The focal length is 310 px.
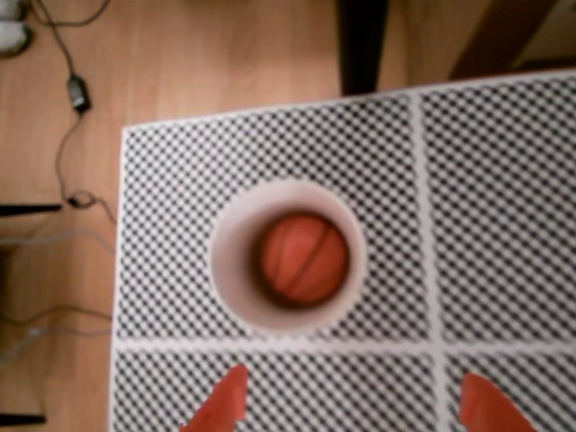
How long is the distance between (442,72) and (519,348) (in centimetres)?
46.8

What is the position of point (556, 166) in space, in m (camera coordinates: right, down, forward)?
(0.209, -0.041, 0.239)

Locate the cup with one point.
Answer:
(231, 271)

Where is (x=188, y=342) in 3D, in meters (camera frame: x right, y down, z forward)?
(-0.084, 0.105, 0.270)

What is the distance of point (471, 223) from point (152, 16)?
1.202 m

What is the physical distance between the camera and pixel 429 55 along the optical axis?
1.932ft

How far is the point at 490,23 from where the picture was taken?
394 mm

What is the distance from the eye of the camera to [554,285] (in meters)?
0.233

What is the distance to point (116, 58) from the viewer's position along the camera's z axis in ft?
3.440

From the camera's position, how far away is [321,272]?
0.824ft

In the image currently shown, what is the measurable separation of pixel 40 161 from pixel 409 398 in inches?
49.81

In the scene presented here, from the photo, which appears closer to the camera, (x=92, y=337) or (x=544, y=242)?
(x=544, y=242)

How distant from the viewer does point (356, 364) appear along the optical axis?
10.01 inches

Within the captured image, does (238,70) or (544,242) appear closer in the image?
(544,242)

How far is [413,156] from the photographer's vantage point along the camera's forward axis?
0.255 metres

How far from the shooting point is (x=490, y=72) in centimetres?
47.7

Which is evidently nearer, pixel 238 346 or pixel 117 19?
pixel 238 346

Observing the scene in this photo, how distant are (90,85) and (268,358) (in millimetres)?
1169

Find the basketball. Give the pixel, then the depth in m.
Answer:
[302,257], 0.254 m
